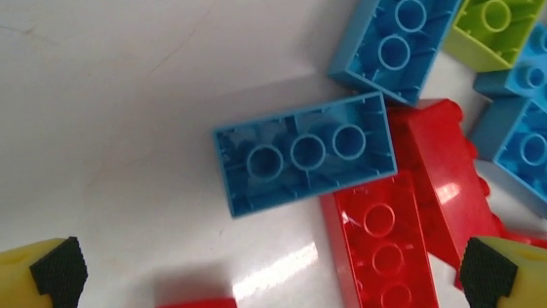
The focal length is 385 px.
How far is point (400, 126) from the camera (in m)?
0.140
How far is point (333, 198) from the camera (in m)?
0.139
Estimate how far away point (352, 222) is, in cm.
14.1
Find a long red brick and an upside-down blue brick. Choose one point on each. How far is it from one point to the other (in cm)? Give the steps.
Long red brick: at (385, 271), depth: about 14.5 cm
Upside-down blue brick: at (304, 154), depth: about 14.1 cm
Difference across the image: about 5.5 cm
Depth difference = 14.5 - 14.1 = 0.4 cm
Total distance = sqrt(difference across the image^2 + depth difference^2) = sqrt(5.5^2 + 0.4^2) = 5.5 cm
